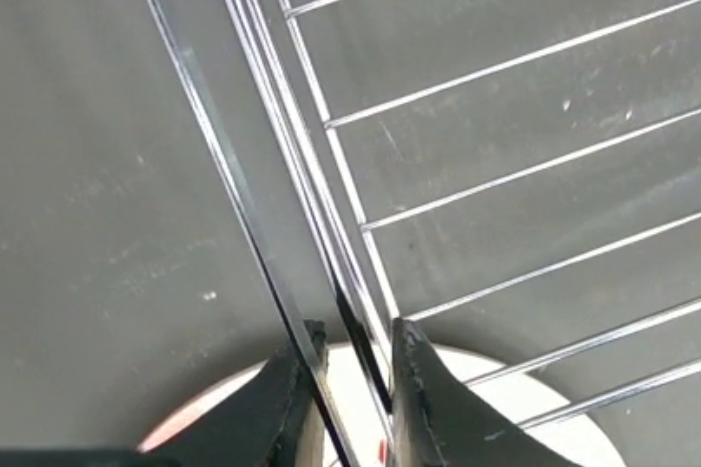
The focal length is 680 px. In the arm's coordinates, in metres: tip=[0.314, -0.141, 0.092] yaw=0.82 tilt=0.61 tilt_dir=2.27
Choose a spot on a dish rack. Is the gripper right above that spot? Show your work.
Dish rack: at (686, 99)
Going straight down, the gripper lands at: (341, 248)
Error right in the picture ≈ 0.111 m
Error up in the picture ≈ 0.046 m
Picture right, in the arm's axes = (cos(yaw), sin(yaw)) = (cos(0.82), sin(0.82)) = (0.682, 0.731)
Picture up, in the arm's axes = (-sin(yaw), cos(yaw)) = (-0.731, 0.682)
Move = error right * picture right + error up * picture up = 0.111 * (0.682, 0.731) + 0.046 * (-0.731, 0.682) = (0.042, 0.113) m
Goal = tip + move = (0.314, -0.141) + (0.042, 0.113) = (0.356, -0.028) m
Distance to move = sqrt(0.042^2 + 0.113^2) = 0.121 m
Lined up (within 0.02 m)? 0.121 >= 0.02, so no
